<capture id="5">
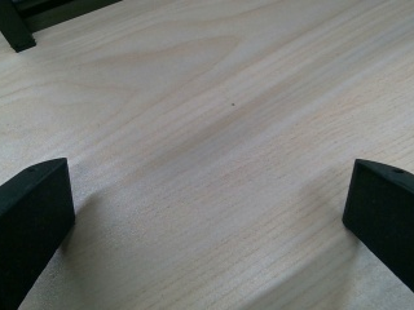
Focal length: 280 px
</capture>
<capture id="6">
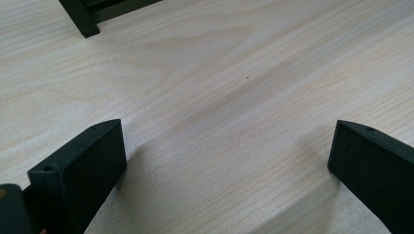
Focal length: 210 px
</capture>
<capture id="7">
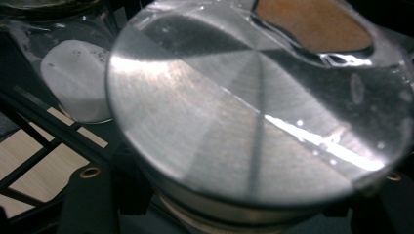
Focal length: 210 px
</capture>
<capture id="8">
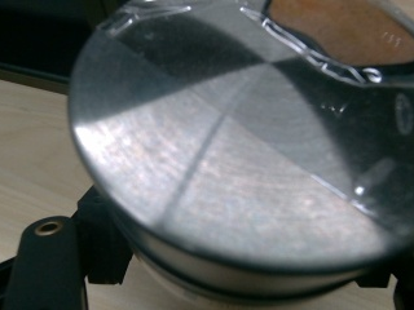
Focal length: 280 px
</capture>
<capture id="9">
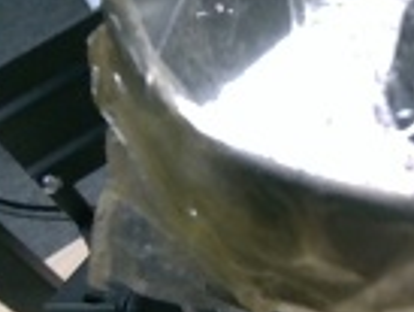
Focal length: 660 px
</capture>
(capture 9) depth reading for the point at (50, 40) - 26.9 centimeters.
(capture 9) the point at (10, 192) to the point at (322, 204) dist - 143.2 centimeters.
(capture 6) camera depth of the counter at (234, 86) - 18.6 centimeters.
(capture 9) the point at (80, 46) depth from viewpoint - 27.4 centimeters.
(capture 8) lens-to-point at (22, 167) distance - 20.8 centimeters.
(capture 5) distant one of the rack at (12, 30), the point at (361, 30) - The point at (361, 30).
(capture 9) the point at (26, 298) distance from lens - 15.7 centimeters.
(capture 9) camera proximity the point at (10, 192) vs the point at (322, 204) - The point at (322, 204).
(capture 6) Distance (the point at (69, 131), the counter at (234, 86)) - 14.0 centimeters.
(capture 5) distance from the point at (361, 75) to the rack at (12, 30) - 25.9 centimeters.
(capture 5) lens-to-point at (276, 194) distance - 16.5 centimeters.
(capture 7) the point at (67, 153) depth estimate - 45.6 centimeters.
